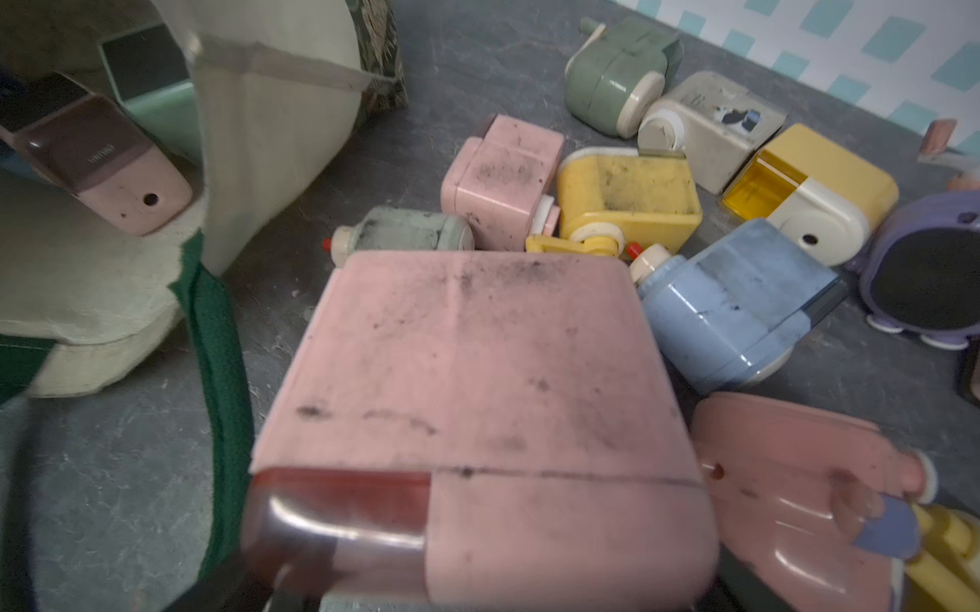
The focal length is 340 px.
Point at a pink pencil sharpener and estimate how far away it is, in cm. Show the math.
Location: (505, 164)
Endpoints: (444, 179), (550, 186)
Size in the image = sqrt((550 - 444)**2 + (186 - 179)**2) = 106 px
Actual size ~ 6.9 cm
Depth = focal length * actual size / size in the image = 340 * 6.9 / 106 = 22.1 cm
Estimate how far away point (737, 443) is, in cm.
14.8
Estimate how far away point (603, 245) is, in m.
0.220
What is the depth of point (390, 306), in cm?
8.0
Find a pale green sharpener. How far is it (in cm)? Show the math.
Location: (620, 71)
Endpoints: (574, 54), (661, 92)
Size in the image = sqrt((661 - 574)**2 + (92 - 54)**2) = 95 px
Actual size ~ 8.1 cm
Depth = focal length * actual size / size in the image = 340 * 8.1 / 95 = 29.0 cm
